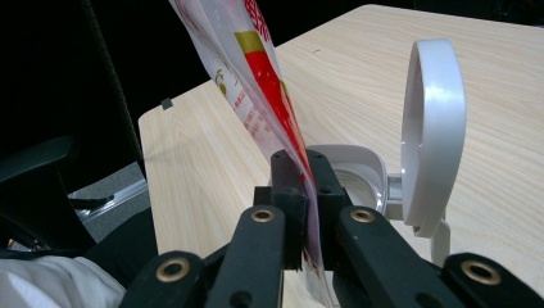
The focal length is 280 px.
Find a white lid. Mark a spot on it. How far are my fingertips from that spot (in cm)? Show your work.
Where the fingertips would meet: pixel (293, 170), depth ≈ 11.2 cm
White lid: pixel (435, 107), depth ≈ 9.3 cm
Ahead = object depth − fingertip depth = 9.3 − 11.2 = -1.9 cm
Right of the fingertips ≈ 4.6 cm
Down from the fingertips ≈ -2.2 cm
Straight-line distance = √(ahead² + right² + down²) = √((-1.9)² + 4.6² + (-2.2)²) = 5.4 cm
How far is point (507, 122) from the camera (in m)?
0.29
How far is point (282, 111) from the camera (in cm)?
8.4
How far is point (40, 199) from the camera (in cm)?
43.2
